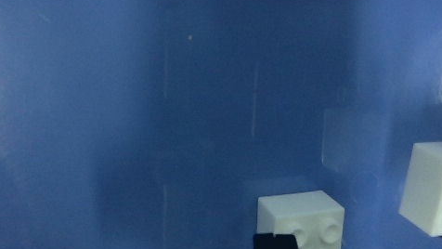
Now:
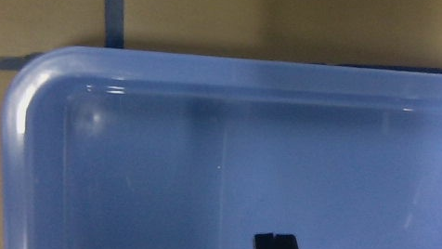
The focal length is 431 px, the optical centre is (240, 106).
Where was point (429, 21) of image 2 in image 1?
out of view
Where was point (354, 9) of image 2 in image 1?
out of view
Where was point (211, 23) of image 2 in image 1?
out of view
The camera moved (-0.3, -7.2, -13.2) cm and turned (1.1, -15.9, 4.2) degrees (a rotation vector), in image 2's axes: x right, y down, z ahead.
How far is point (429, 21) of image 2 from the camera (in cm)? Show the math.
Match in image 1: out of view, so can't triangulate
Depth ≈ 28.6 cm
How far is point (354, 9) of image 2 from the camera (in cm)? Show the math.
Match in image 1: out of view, so can't triangulate
Depth ≈ 27.9 cm
